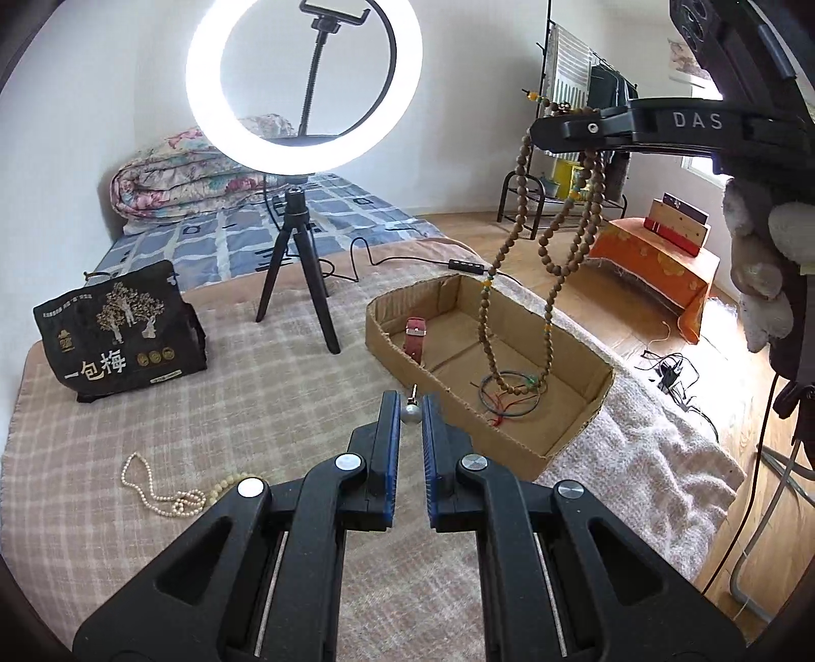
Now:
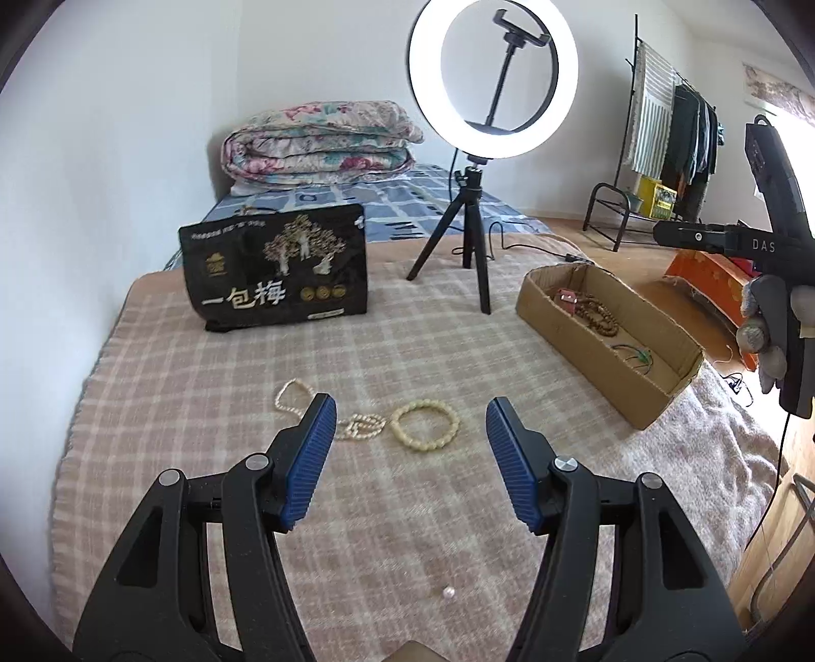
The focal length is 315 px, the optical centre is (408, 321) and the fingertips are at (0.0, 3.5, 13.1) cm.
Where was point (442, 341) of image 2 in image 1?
[273, 398]
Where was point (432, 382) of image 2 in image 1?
[254, 450]
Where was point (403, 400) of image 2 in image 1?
[223, 473]
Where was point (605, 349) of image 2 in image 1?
[454, 398]
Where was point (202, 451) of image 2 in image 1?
[77, 525]
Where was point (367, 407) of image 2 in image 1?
[193, 481]
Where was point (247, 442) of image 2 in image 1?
[105, 517]
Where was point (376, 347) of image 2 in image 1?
[206, 411]
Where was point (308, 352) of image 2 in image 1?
[149, 420]
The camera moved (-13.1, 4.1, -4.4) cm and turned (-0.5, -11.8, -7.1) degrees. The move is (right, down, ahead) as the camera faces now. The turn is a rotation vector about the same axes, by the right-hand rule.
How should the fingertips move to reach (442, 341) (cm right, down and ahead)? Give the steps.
In image 1: (273, 398)
Lens distortion: too large to triangulate
Depth by eye ≈ 38.1 cm
Right of the camera = (x − centre x) × depth ÷ focal length = (442 − 408) × 38.1 ÷ 315 = 4.1 cm
Down from the camera = (y − centre y) × depth ÷ focal length = (341 − 321) × 38.1 ÷ 315 = 2.4 cm
Offset = (right, down, depth) − fingertips = (4.1, 2.4, 38.1) − (0.0, 3.5, 13.1) = (4.1, -1.1, 25.0) cm
Between the fingers? no
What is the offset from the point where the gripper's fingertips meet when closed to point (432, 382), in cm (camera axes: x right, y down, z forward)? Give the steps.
In image 1: (254, 450)
Lens distortion: too large to triangulate
Depth by eye ≈ 32.7 cm
Right of the camera = (x − centre x) × depth ÷ focal length = (432 − 408) × 32.7 ÷ 315 = 2.5 cm
Down from the camera = (y − centre y) × depth ÷ focal length = (382 − 321) × 32.7 ÷ 315 = 6.3 cm
Offset = (right, down, depth) − fingertips = (2.5, 6.3, 32.7) − (0.0, 3.5, 13.1) = (2.5, 2.8, 19.6) cm
Between the fingers? no
